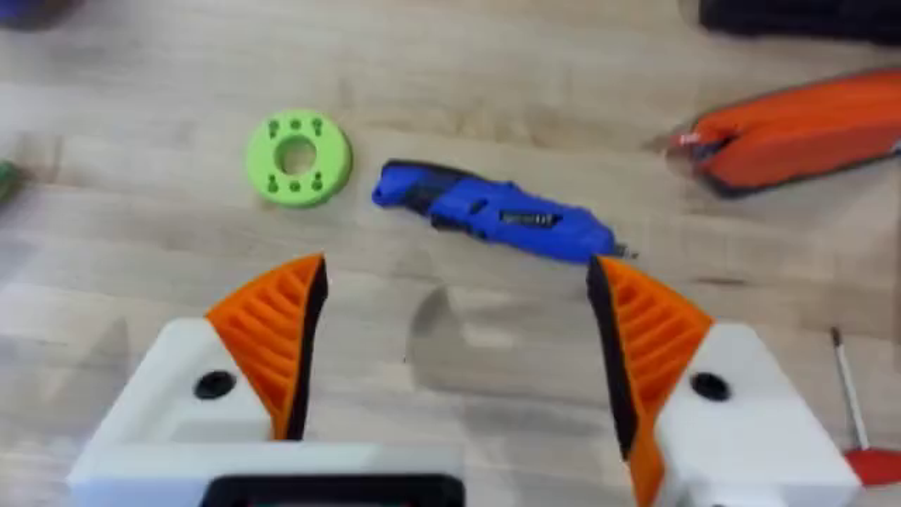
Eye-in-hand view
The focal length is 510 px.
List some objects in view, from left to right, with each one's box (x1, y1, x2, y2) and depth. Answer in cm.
green object: [0, 161, 18, 199], 44.8 cm
green object: [246, 110, 352, 207], 44.4 cm
blue object: [372, 159, 628, 263], 42.2 cm
orange utility knife: [673, 68, 901, 197], 37.7 cm
red screwdriver: [831, 327, 901, 487], 40.8 cm

